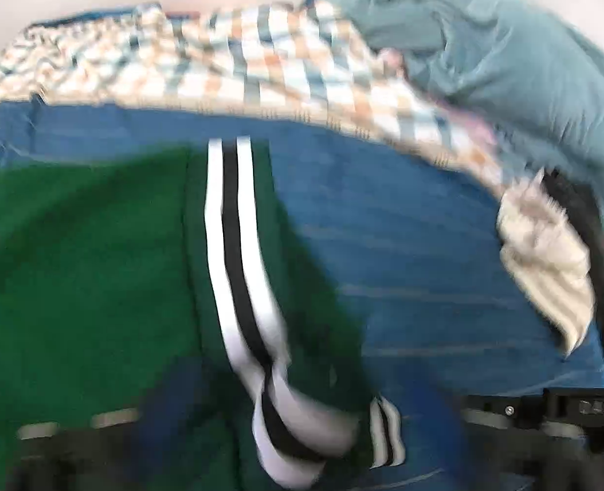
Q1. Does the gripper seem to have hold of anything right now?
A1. It's hard to say, because the gripper parts are blurred and sit in front of the fabric without a clear grip on it.

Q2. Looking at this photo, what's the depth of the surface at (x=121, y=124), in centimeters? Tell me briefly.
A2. Approximately 37.7 cm.

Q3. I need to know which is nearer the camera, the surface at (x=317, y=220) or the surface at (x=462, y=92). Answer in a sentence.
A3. It looks like the surface at (x=317, y=220) is nearer.

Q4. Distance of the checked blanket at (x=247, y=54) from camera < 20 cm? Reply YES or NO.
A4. NO

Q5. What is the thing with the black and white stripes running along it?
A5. It looks like a green garment with striped trim.

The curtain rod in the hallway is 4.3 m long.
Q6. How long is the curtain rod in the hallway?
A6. The curtain rod in the hallway is 4.3 m long.

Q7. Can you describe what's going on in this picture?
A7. A piece of clothing is spread out on a blue cloth surface, with a checked cloth and some bluish-grey fabric lying behind it. Blurry dark parts of a gripper show along the bottom of the view.

